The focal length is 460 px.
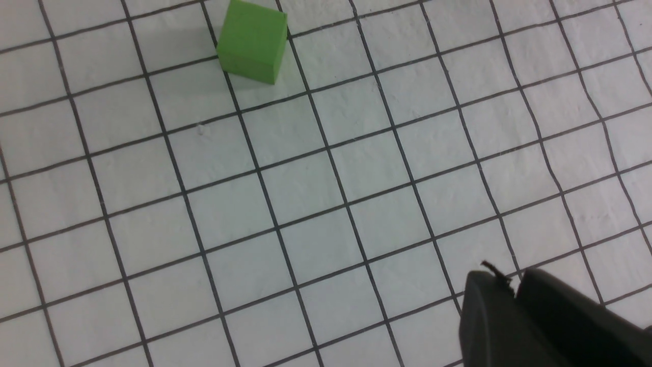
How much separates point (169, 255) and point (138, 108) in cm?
9.7

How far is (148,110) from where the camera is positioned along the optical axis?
0.299 m

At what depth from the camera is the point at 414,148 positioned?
316 mm

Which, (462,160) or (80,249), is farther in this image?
(462,160)

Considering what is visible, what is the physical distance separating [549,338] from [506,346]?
0.015 m

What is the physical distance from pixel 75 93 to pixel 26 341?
15.4 cm

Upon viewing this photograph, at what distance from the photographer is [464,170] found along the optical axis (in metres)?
0.318

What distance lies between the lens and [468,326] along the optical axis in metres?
0.108

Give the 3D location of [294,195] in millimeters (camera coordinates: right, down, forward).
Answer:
(-23, 4, 302)

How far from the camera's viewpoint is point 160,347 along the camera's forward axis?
28.0 centimetres

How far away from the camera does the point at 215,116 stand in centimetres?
30.3

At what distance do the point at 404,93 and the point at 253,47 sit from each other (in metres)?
0.109

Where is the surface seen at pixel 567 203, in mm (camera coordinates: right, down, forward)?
(166, 9, 323)

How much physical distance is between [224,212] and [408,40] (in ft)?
0.576

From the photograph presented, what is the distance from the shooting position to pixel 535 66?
1.102 feet

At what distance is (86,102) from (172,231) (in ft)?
0.327

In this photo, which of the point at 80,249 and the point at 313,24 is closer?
the point at 80,249

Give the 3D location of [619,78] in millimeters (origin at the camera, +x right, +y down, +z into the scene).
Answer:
(215, -82, 343)

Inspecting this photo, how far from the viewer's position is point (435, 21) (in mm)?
332

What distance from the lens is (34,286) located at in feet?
0.910
